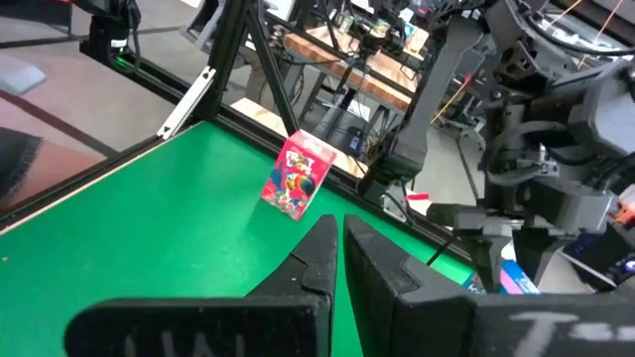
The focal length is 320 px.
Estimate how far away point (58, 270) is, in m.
0.311
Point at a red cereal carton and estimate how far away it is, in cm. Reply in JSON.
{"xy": [305, 160], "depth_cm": 47.3}
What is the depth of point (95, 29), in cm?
61.5
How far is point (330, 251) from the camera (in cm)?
7.7
